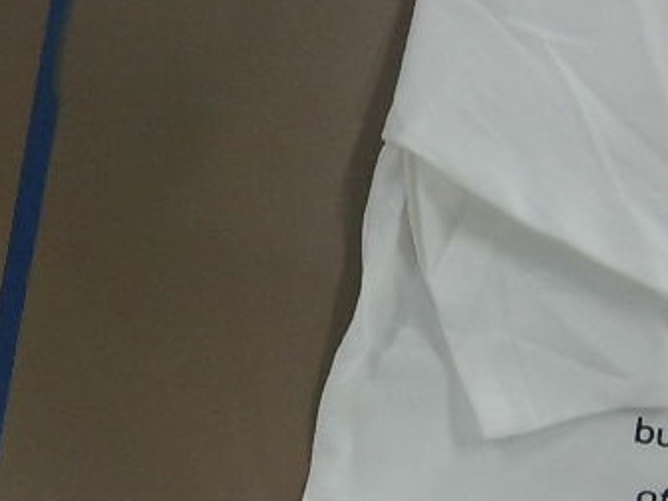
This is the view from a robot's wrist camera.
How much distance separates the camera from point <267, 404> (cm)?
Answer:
33.7 centimetres
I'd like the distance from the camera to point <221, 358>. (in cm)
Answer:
33.8 centimetres
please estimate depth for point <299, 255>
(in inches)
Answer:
13.2 inches
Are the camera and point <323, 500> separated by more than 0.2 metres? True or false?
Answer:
true
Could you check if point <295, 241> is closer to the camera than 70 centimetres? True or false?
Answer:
true
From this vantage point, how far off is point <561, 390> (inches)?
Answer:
13.0 inches
